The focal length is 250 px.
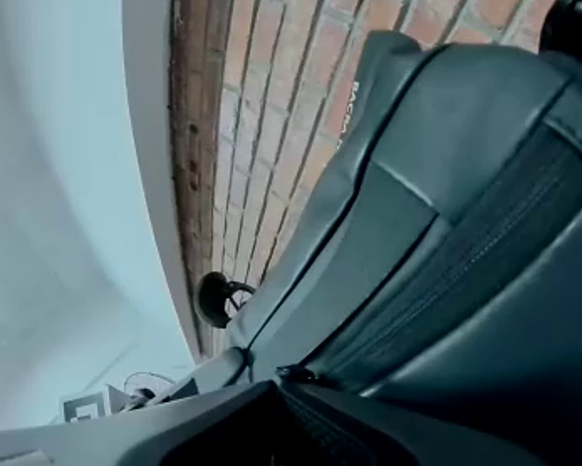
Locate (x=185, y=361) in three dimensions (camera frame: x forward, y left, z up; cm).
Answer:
(236.5, 113.5, -135.4)

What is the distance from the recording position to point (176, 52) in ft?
1.604

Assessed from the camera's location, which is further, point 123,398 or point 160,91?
point 160,91

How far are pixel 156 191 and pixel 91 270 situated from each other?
270.1 centimetres

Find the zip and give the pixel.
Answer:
(465,262)

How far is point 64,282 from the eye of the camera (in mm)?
2198

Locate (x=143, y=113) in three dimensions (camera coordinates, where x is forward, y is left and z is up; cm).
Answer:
(50.4, 32.8, 27.8)

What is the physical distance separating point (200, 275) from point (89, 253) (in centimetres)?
214.4

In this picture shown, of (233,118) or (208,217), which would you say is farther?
(208,217)

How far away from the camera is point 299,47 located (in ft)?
1.189

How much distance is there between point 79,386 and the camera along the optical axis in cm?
187.1

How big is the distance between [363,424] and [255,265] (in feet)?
2.438

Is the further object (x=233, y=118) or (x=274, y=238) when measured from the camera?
(x=274, y=238)

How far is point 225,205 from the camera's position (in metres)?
0.705

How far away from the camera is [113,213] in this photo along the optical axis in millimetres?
937

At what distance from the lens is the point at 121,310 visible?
2.455 metres

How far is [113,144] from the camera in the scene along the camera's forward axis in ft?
1.935

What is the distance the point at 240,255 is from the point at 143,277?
0.816m
